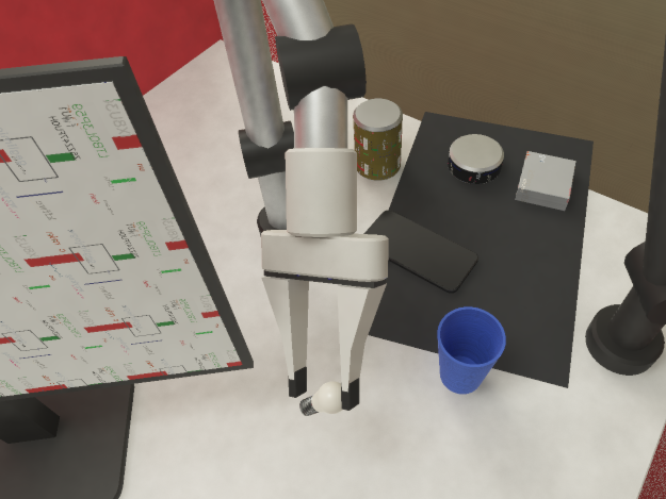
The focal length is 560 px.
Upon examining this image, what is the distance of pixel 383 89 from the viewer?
4.812 ft

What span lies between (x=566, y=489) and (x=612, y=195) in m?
0.851

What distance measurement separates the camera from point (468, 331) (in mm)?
657

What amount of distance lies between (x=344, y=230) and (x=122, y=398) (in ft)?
1.292

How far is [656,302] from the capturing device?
546 mm

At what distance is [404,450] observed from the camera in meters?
0.638

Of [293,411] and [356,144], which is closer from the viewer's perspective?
[293,411]

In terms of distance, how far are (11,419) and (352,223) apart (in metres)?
0.437

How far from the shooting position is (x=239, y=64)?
1.987ft

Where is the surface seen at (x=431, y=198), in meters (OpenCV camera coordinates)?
(0.153, -0.080, 0.863)

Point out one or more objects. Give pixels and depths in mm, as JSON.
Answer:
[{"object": "phone", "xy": [424, 251], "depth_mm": 793}, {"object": "can", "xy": [377, 138], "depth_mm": 819}, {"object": "box", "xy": [546, 181], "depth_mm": 831}]

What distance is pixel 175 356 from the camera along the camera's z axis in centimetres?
52.3

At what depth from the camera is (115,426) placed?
671 mm

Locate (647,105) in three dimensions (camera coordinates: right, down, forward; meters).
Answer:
(0.610, -0.279, 1.061)

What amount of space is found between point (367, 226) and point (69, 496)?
50.6 centimetres

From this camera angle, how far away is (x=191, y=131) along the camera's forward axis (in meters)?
0.996
